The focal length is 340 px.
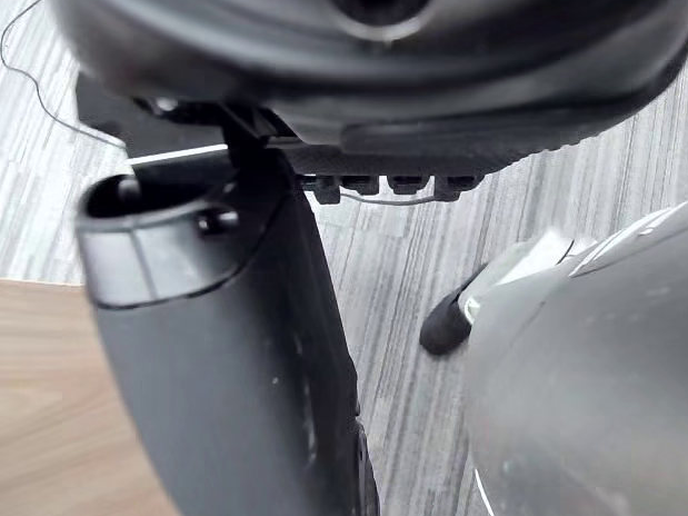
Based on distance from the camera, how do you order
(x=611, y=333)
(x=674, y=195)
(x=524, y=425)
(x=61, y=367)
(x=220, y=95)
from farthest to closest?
(x=674, y=195)
(x=61, y=367)
(x=524, y=425)
(x=611, y=333)
(x=220, y=95)

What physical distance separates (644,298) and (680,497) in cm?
8.7

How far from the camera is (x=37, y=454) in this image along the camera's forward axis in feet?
1.206

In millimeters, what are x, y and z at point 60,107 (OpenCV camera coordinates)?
(-677, -360, 811)

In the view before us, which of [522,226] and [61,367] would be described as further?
[522,226]

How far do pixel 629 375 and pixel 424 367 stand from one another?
480 mm

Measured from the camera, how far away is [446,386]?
55.8cm

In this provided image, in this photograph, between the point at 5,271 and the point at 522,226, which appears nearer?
the point at 522,226

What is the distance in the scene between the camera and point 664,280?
13.0cm

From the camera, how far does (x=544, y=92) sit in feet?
0.153

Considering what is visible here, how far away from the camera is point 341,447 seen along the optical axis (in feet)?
0.224

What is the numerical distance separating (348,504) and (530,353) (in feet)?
0.491

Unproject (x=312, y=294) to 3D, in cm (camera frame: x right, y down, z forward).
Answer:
(-0.6, 0.7, 6.5)

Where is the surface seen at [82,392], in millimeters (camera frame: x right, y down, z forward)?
(-319, 164, 413)

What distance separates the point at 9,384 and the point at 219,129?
1.505 ft

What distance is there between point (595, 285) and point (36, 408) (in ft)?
1.729

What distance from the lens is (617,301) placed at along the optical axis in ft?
0.469

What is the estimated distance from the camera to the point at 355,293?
0.633 metres

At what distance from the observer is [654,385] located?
109 mm

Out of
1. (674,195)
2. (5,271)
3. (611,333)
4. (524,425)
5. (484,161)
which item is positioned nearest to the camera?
(484,161)

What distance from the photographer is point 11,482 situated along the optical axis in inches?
13.48

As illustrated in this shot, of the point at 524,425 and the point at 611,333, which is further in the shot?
the point at 524,425

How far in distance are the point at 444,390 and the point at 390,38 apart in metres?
0.597
